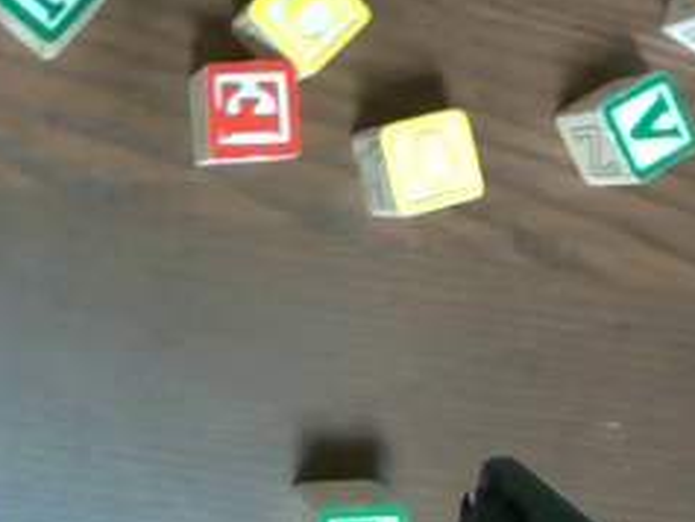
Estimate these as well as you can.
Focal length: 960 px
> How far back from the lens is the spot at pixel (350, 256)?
~0.336m
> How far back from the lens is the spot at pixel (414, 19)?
~0.340m
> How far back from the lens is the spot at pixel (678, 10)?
~0.365m
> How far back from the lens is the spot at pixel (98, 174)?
~0.307m
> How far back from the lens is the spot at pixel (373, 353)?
~0.341m
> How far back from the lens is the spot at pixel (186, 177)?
~0.316m
